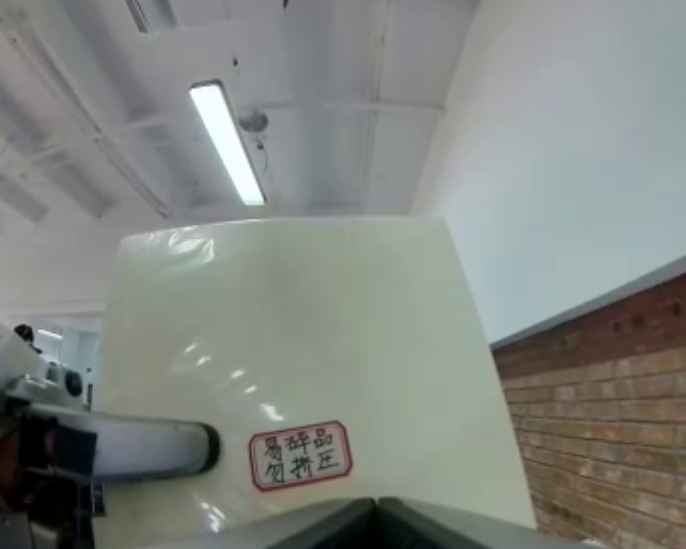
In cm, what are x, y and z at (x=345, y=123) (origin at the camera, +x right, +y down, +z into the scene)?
(0.1, -118.5, 235.6)

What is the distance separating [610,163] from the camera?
55.1 cm

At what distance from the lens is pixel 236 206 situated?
3552 mm

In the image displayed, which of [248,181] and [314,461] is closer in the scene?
[314,461]

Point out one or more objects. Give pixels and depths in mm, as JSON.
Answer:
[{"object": "small red-bordered sticker", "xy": [302, 457], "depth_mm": 130}]

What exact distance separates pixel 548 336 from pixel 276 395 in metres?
1.128

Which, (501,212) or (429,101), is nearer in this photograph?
(501,212)

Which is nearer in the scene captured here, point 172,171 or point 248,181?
point 248,181

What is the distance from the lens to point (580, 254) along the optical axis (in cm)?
65.3

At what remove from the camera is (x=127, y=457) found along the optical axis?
106mm

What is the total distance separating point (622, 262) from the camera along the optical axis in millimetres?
508

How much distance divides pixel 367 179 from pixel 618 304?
8.089 ft

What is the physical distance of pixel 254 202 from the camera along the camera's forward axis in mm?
2759

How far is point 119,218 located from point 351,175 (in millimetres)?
3026

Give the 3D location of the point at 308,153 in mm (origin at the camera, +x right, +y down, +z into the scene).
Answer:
(-306, -1068, 2695)

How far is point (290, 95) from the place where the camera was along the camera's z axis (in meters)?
2.160

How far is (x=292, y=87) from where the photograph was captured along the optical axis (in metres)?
2.099

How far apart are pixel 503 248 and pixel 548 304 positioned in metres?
0.366
